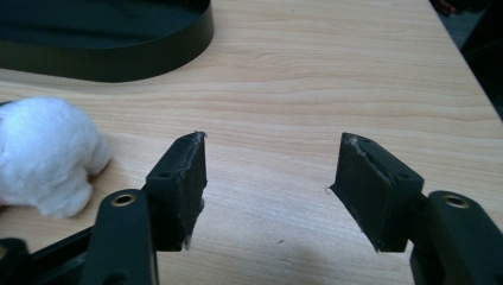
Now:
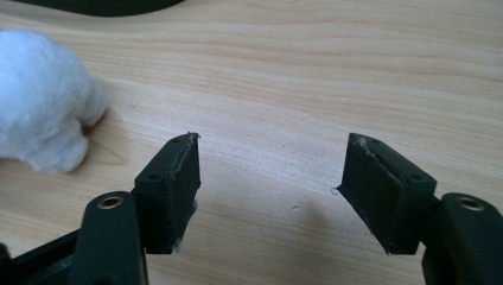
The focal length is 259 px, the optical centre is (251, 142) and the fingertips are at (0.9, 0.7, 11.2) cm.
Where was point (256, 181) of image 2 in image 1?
[244, 218]
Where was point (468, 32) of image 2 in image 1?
[428, 80]
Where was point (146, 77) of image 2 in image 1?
[146, 131]
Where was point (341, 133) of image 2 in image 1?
[321, 172]
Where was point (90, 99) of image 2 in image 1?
[97, 150]
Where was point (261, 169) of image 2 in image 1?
[248, 207]
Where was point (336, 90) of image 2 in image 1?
[315, 134]
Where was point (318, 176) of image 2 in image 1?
[301, 212]
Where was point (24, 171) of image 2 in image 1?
[31, 218]
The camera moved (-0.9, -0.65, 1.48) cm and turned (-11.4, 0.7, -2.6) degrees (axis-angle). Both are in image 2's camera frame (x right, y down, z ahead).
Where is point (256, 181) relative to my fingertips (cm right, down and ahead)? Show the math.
In image 1: (244, 218)
Lens distortion: small
With the camera's turn undone = (244, 218) rotated by (11.4, -0.7, 2.6) degrees = (239, 164)
Shift in x = 239 - 256 = -17 px
Pixels from centre = 239 - 251 = -12 px
Depth = (focal length * move right - pixels from centre * move ahead) / shift = (259 * (-0.9) - (-12) * 1.48) / (-17) = (-233.1 - (-17.76)) / (-17) = -215.34 / (-17) = 12.7 cm
Right of the camera = (x - centre x) * depth / focal length = (256 - 251) * 12.7 / 259 = 0.2 cm
Down from the camera = (y - centre y) * depth / focal length = (181 - 142) * 12.7 / 259 = 1.9 cm
Offset = (right, down, depth) - fingertips = (0.2, 1.9, 12.7) - (0.9, 0.7, 11.2) = (-0.7, 1.2, 1.5) cm
If I closed now, would that point be between the fingertips? maybe
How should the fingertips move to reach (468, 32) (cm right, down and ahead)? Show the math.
In image 1: (428, 80)
Lens distortion: small
With the camera's turn undone = (428, 80) rotated by (11.4, -0.7, 2.6) degrees = (439, 32)
Shift in x = 439 - 468 = -29 px
Pixels from centre = 439 - 251 = 188 px
Depth = (focal length * move right - pixels from centre * move ahead) / shift = (259 * (-0.9) - 188 * 1.48) / (-29) = (-233.1 - 278.24) / (-29) = -511.34 / (-29) = 17.6 cm
Right of the camera: about 14.9 cm
Down from the camera: about -7.5 cm
Offset = (right, down, depth) - fingertips = (14.9, -7.5, 17.6) - (0.9, 0.7, 11.2) = (14.0, -8.2, 6.4) cm
If I closed now, would that point be between the fingertips? no
